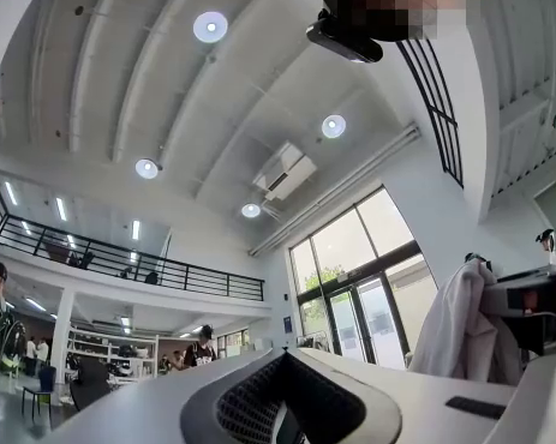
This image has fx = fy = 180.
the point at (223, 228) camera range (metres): 6.4
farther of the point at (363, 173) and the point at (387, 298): point at (363, 173)
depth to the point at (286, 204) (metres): 6.1
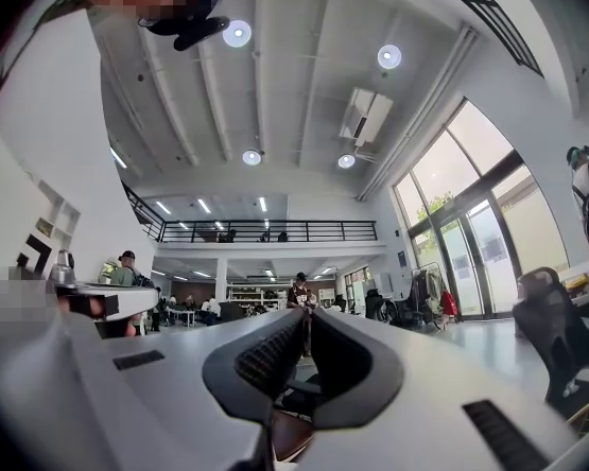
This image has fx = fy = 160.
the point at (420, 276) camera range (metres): 3.4
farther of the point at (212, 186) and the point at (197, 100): point at (212, 186)
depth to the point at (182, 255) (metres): 4.7
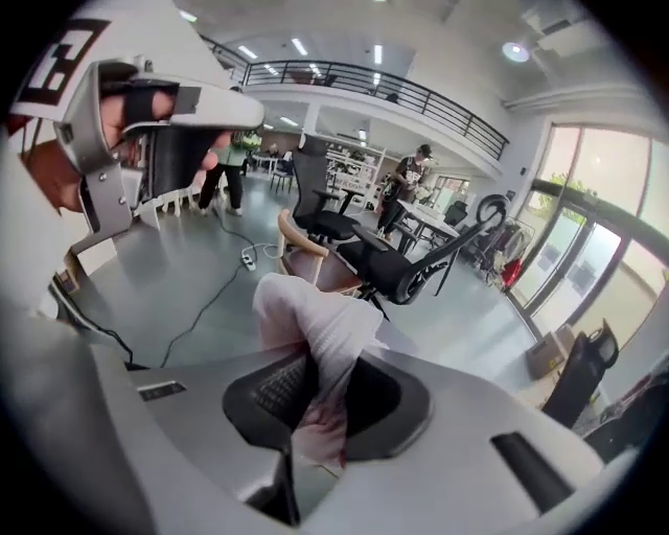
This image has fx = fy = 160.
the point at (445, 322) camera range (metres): 1.5
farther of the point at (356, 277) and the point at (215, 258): point at (215, 258)
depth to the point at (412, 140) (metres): 3.7
